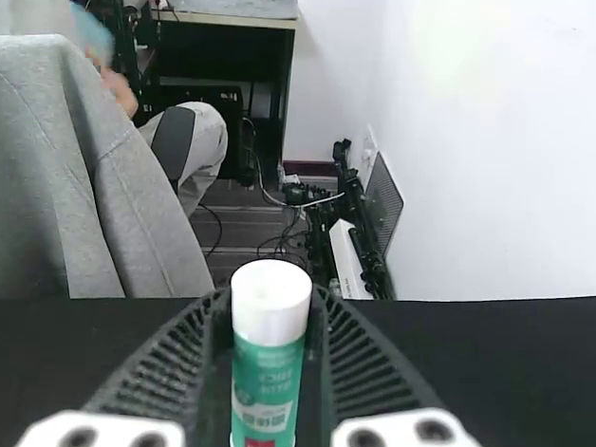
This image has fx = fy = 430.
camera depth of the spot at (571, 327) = 47.8 cm
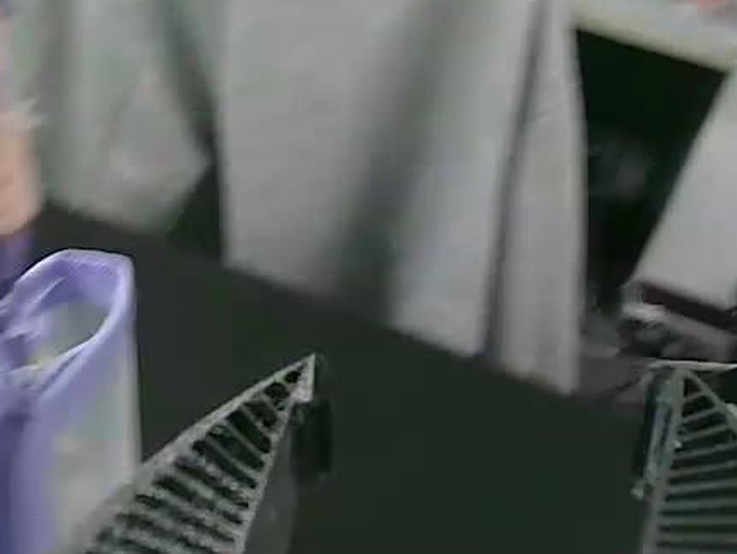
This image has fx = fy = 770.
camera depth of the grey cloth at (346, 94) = 62.9 cm
